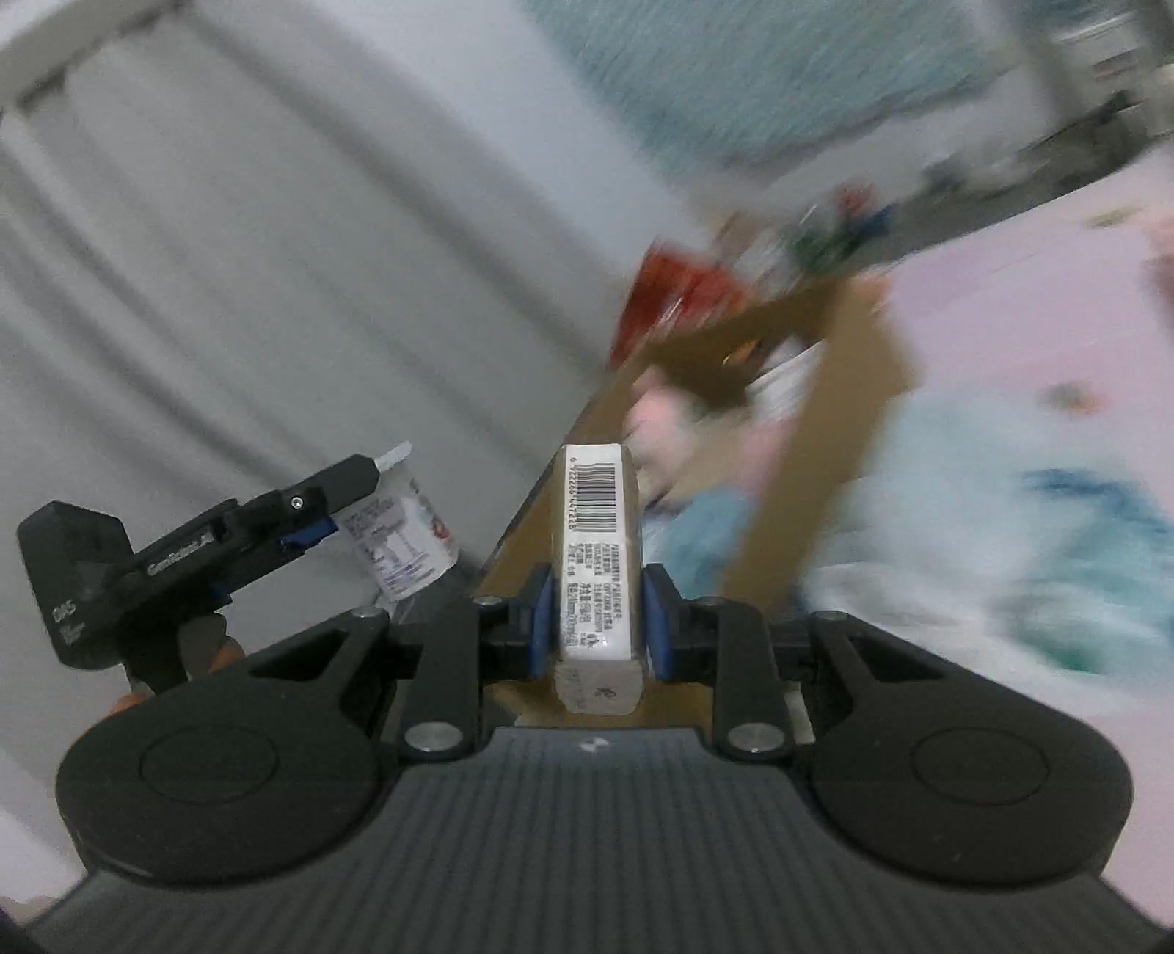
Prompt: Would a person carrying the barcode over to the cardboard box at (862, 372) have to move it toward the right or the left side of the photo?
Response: right

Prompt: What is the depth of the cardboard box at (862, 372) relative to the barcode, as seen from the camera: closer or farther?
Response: farther

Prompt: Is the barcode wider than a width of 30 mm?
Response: nope

